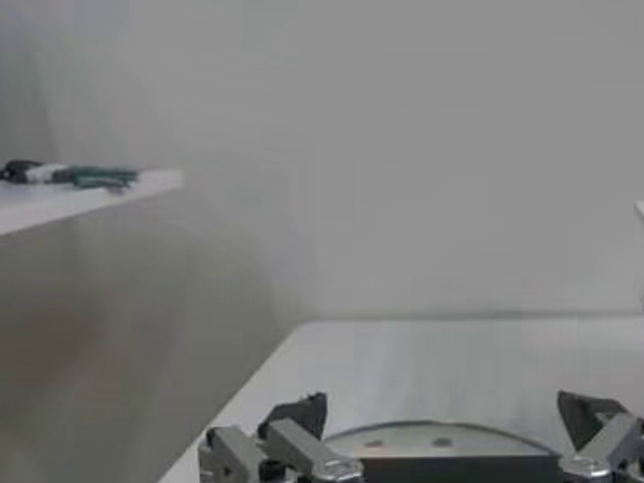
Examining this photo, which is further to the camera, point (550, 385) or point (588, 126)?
point (588, 126)

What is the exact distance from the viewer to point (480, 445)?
42.2cm

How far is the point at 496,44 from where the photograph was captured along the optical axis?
0.63 metres

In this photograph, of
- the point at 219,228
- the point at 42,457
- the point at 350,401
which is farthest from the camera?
the point at 42,457

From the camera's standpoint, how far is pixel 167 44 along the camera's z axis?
75.1 cm

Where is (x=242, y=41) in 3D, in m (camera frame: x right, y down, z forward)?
(-0.091, -0.237, 0.720)

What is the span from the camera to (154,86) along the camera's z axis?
2.521 ft

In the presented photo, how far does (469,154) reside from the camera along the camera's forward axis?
2.181ft

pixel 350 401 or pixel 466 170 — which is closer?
pixel 350 401

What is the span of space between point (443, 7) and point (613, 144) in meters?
0.24

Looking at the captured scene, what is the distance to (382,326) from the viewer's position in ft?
2.34

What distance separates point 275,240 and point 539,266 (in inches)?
13.20

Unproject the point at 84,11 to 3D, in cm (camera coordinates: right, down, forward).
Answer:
(-28.6, -28.1, 77.4)

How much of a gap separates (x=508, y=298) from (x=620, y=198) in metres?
0.18

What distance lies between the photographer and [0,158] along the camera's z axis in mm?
860

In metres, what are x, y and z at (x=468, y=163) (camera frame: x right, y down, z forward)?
(0.173, -0.091, 0.667)

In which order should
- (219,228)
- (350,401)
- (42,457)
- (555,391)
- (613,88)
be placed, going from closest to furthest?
(555,391)
(350,401)
(613,88)
(219,228)
(42,457)

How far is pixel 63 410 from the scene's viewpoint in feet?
3.07

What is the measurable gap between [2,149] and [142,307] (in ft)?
0.92

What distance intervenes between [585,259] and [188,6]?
561 millimetres

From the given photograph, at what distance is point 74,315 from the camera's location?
88.7 cm

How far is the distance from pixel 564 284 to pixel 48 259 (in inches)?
27.83

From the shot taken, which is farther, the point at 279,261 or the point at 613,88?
the point at 279,261
